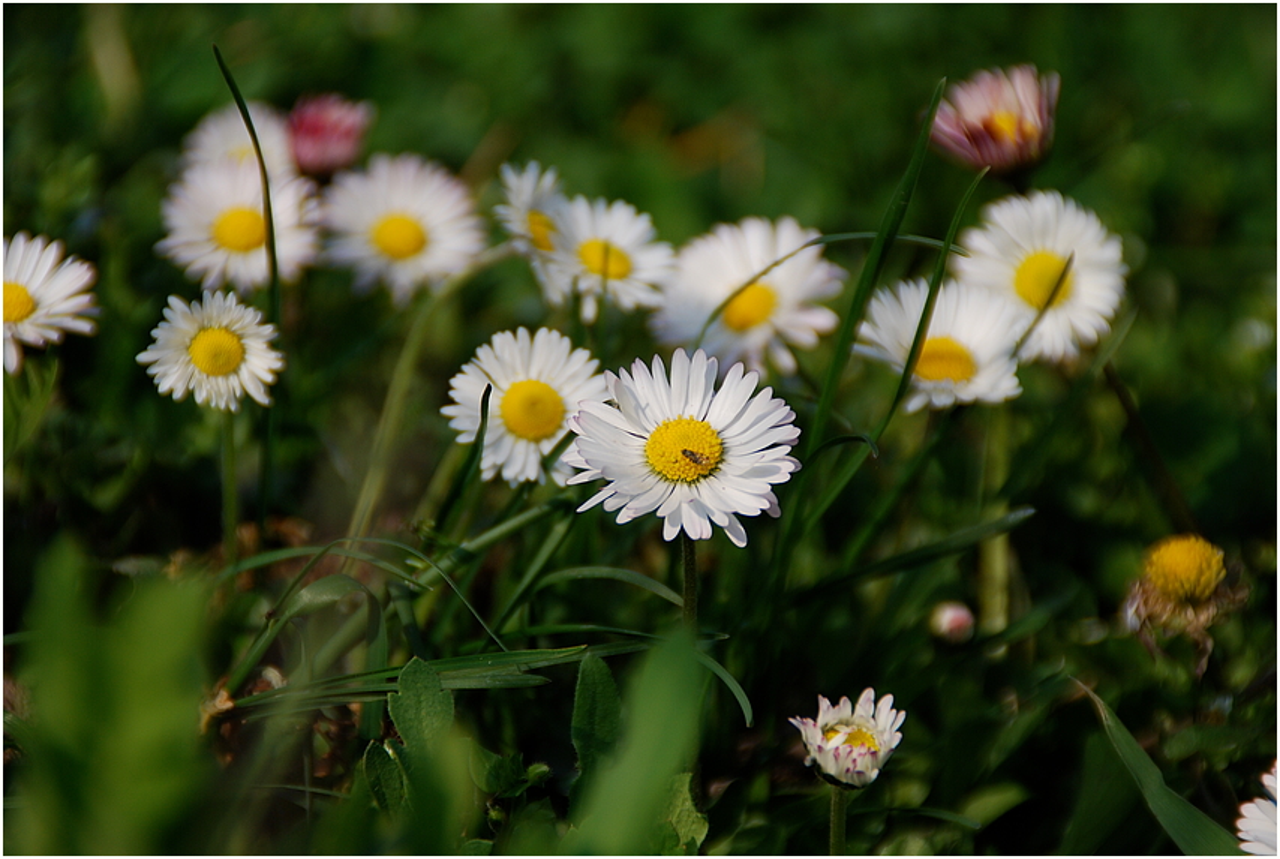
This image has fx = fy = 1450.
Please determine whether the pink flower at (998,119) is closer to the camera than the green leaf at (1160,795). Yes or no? no
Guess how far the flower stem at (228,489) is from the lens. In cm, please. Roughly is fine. about 17 centimetres
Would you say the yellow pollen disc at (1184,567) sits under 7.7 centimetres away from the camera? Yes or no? no
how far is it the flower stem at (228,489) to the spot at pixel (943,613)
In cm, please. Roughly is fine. about 9 centimetres
